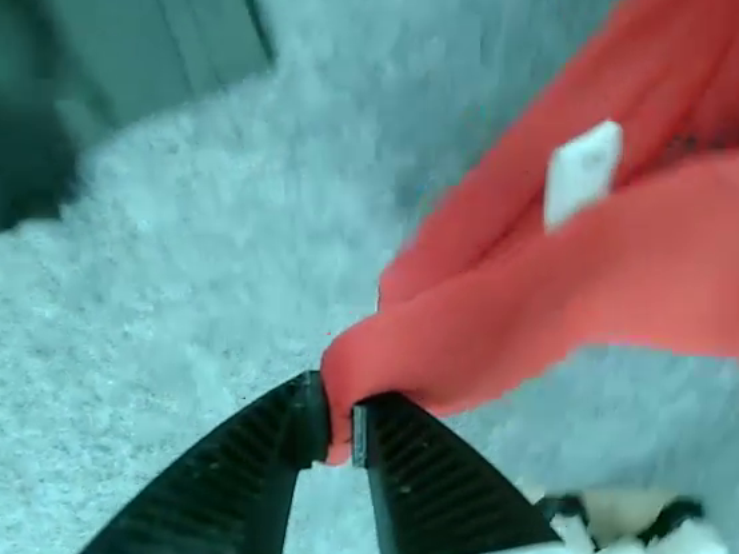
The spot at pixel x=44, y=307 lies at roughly 16.4 cm from the camera.
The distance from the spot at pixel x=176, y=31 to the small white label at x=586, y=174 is 9.5 cm.
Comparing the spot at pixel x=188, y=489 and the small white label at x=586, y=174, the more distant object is the small white label at x=586, y=174.
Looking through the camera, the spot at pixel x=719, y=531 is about 24.3 cm away.
